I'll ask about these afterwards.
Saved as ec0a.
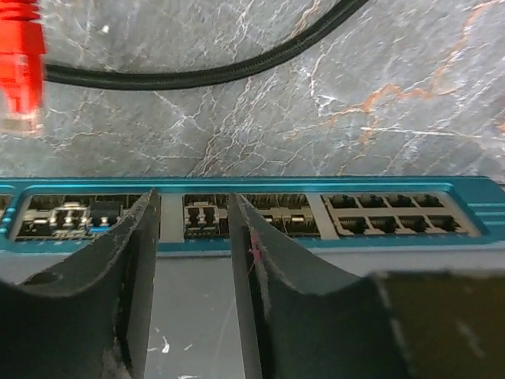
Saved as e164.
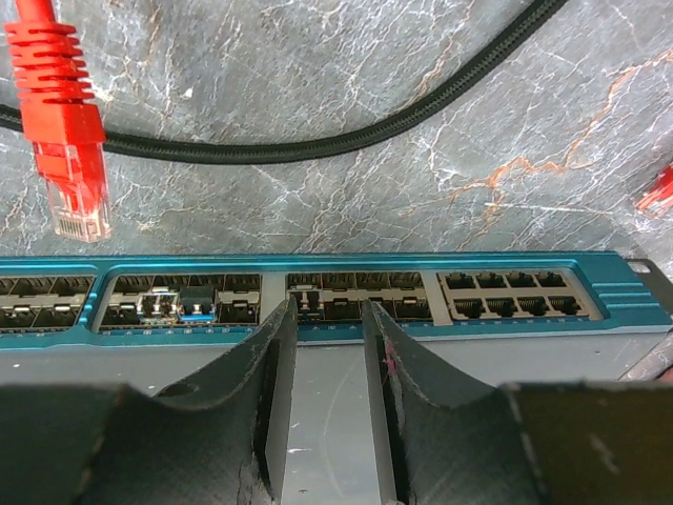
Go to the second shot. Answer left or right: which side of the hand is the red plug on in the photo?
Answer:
left
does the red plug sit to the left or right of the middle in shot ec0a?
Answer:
left
